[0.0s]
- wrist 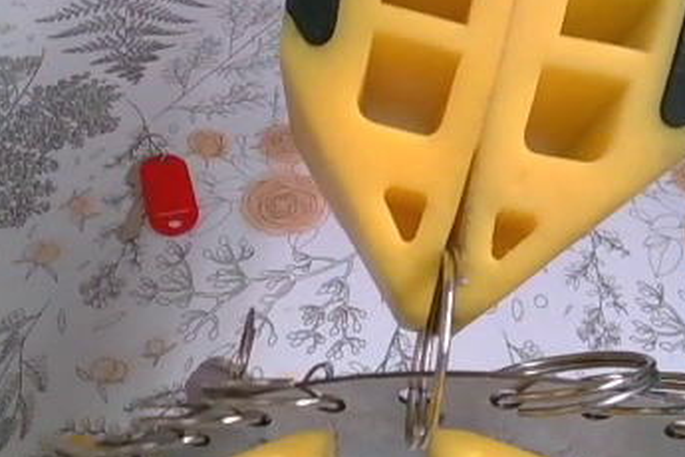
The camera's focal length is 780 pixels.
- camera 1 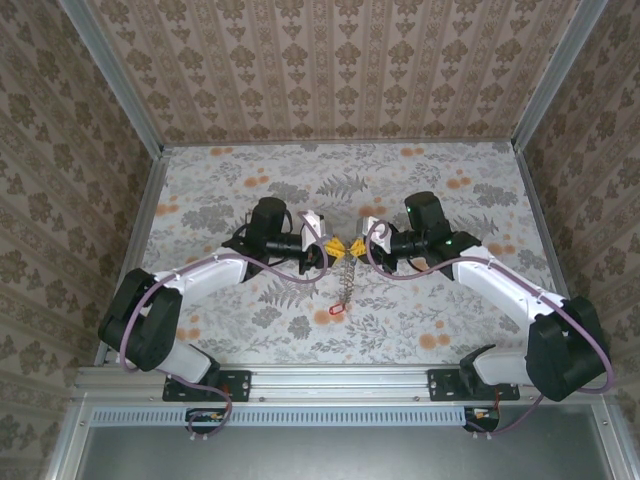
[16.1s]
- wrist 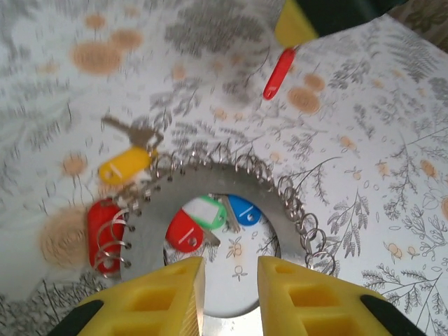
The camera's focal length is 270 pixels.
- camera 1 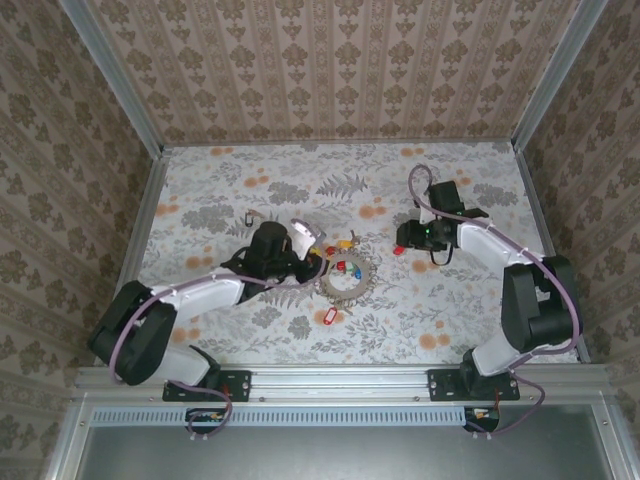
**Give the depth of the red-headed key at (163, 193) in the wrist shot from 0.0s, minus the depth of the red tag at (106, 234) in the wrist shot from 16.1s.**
6.7 inches.

